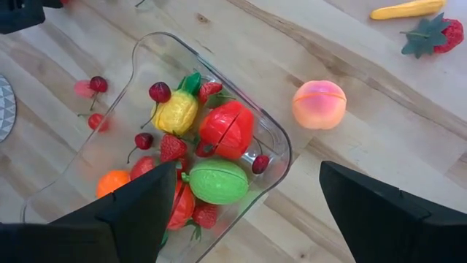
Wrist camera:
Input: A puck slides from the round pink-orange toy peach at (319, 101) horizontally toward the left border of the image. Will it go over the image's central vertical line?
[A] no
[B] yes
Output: B
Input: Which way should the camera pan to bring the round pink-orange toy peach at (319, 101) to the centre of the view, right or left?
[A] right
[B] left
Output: A
